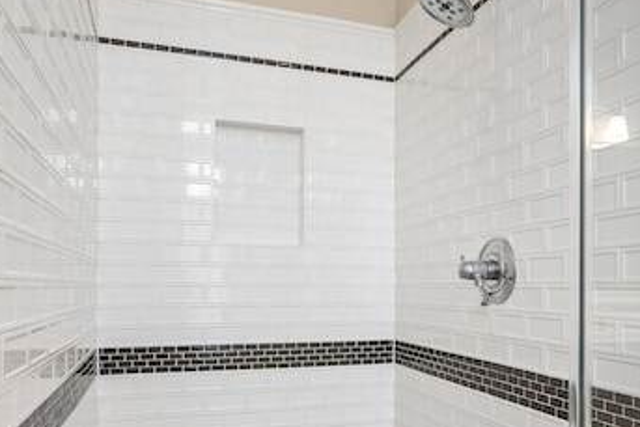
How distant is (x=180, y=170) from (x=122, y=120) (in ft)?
0.89

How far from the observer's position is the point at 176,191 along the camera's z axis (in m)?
2.19

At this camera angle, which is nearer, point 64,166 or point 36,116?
point 36,116

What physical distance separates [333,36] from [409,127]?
514 millimetres

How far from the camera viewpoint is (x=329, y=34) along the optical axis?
8.02 ft

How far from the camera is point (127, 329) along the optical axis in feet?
6.83

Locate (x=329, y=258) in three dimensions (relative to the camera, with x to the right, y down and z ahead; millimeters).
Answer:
(43, 197, 2312)

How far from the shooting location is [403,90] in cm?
240

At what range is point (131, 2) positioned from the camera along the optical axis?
2.23 metres

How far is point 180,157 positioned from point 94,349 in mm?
788

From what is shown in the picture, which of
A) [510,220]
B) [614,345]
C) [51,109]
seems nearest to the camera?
[614,345]

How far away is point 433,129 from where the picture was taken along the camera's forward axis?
2.11 metres

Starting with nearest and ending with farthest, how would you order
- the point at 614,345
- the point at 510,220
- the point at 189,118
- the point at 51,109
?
the point at 614,345 < the point at 51,109 < the point at 510,220 < the point at 189,118

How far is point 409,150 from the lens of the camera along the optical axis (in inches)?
90.9

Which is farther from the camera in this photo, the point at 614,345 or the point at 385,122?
the point at 385,122

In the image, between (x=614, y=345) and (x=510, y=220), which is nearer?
(x=614, y=345)

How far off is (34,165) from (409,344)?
1.55m

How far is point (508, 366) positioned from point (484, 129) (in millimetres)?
746

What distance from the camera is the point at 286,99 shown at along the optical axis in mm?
2345

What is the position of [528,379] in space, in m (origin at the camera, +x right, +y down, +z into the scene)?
(0.58, 0.46, 1.44)

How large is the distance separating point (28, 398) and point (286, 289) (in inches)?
50.2

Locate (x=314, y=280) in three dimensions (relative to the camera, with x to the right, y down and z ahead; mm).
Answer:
(-20, 288, 2286)

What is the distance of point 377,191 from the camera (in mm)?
2403
